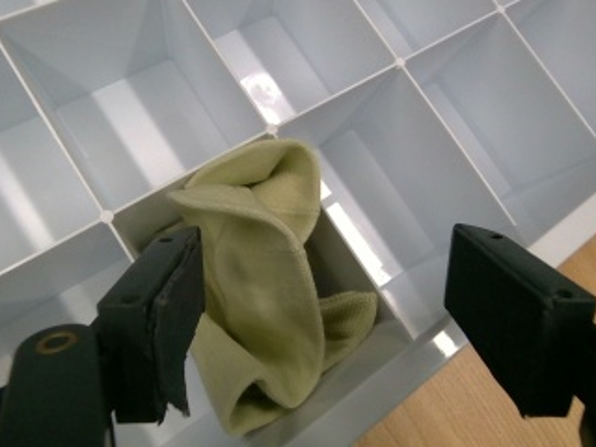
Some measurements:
[INFO] camera-nearest of the surface at <503, 103> and the surface at <13, 81>: surface at <13, 81>
[INFO] viewer distance to the sock at <272, 289> (m): 0.107
